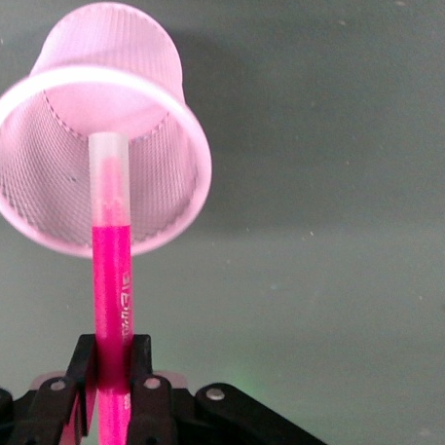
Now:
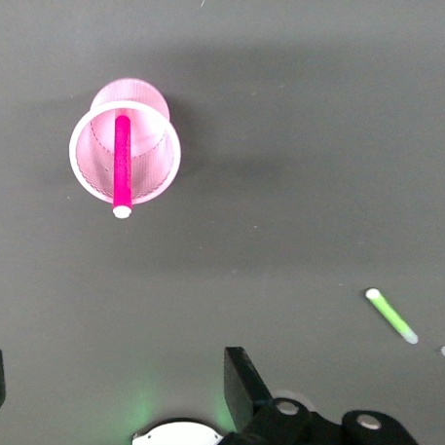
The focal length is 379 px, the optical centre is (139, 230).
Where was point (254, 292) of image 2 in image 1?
[299, 308]
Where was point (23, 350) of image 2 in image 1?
[2, 369]
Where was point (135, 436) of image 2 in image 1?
hidden
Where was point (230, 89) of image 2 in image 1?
[298, 13]
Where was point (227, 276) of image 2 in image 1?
[263, 292]
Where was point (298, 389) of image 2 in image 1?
[338, 396]
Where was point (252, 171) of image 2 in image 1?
[319, 157]
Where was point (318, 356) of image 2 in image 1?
[371, 368]
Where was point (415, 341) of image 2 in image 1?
out of view
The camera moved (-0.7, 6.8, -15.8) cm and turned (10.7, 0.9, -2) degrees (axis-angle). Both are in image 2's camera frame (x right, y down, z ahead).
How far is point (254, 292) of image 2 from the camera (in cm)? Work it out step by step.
Match in image 1: (299, 308)
Lens distortion: small
Corrected for the turn = (299, 308) rotated by (-10.7, -0.9, 2) degrees = (297, 391)
Disparity in y = 391 - 292 = 99 px
Pixels from centre = 391 - 230 = 161 px
Depth = (focal length × move down - pixels from centre × move ahead) / disparity = (379 × 6.8 - 161 × (-15.8)) / 99 = (2577.2 - (-2543.8)) / 99 = 5121 / 99 = 51.7 cm
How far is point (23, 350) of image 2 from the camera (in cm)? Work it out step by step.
Match in image 1: (2, 369)
Lens distortion: small
Corrected for the turn = (2, 369) rotated by (-10.7, -0.9, 2) degrees = (-24, 452)
Disparity in y = 452 - 350 = 102 px
Pixels from centre = 452 - 230 = 222 px
Depth = (focal length × move down - pixels from centre × move ahead) / disparity = (379 × 6.8 - 222 × (-15.8)) / 102 = (2577.2 - (-3507.6)) / 102 = 6084.8 / 102 = 59.7 cm
